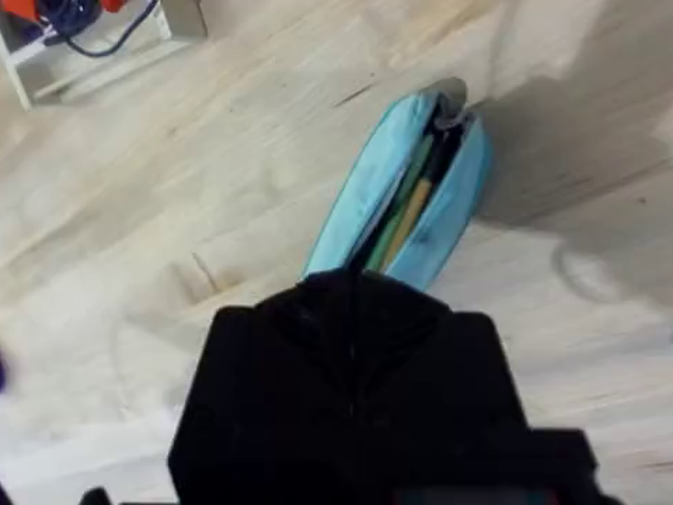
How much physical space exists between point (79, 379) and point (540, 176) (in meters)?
0.58

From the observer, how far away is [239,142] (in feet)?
1.39

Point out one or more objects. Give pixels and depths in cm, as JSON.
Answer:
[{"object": "bag", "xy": [401, 190], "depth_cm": 31.5}]

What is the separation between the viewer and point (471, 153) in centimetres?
29.7

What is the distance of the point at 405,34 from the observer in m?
0.34

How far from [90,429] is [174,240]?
1.100 feet

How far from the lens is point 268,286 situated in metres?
0.46

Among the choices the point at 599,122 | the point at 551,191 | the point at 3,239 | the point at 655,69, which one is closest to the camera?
the point at 655,69

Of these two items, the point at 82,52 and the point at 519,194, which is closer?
the point at 519,194

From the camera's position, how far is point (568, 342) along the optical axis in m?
0.36

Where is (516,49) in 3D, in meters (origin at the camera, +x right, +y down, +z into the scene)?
(0.112, -0.126, 0.315)

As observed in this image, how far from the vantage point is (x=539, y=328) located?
0.37 meters

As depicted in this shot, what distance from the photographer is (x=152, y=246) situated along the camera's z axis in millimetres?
506

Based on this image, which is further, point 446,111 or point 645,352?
point 645,352

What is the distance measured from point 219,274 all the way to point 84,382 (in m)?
0.28

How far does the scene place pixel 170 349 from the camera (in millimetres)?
547

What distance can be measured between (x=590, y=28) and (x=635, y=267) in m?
0.15

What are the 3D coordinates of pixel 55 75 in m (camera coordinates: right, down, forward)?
(-0.243, -0.154, 0.446)
